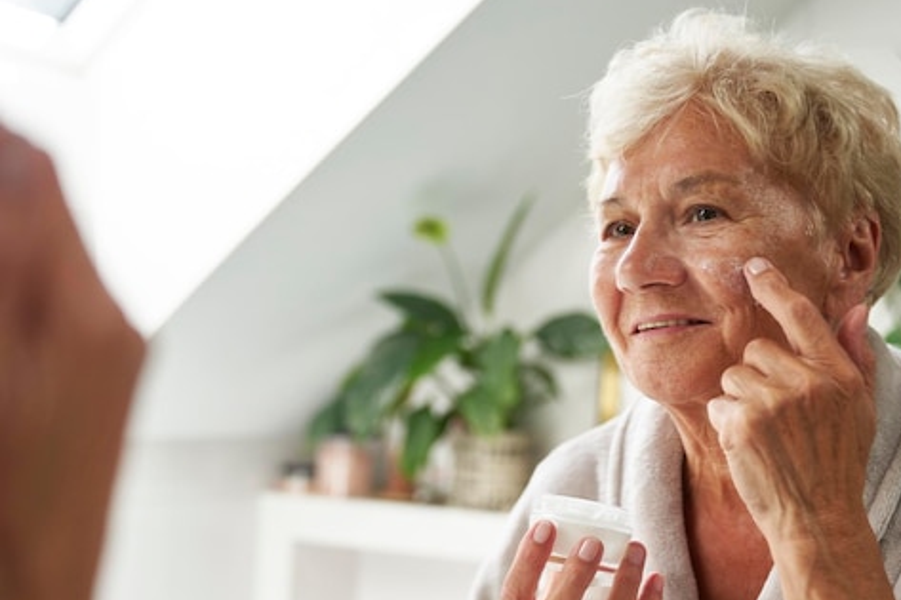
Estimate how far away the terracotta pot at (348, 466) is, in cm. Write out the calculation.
Edge pixels: (313, 466), (375, 466)
Real size ≈ 14.1 cm
Apparent size = 375 - 313 = 62 px
Focal length ≈ 1210 px
Depth = focal length × real size / apparent size = 1210 × 14.1 / 62 = 275.2 cm
